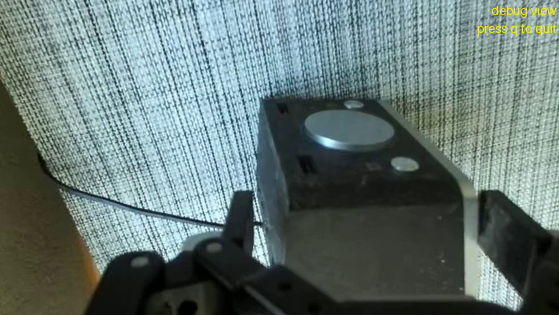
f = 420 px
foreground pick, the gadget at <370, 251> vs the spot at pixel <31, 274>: gadget at <370, 251>
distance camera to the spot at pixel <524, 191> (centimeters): 28.2
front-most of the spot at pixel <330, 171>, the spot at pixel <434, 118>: spot at pixel <330, 171>
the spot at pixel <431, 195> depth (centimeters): 14.2
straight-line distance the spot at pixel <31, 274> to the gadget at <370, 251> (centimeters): 32.1
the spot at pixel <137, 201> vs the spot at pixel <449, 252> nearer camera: spot at pixel <449, 252>
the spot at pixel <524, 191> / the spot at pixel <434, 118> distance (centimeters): 9.5
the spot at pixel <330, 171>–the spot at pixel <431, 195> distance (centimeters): 3.6
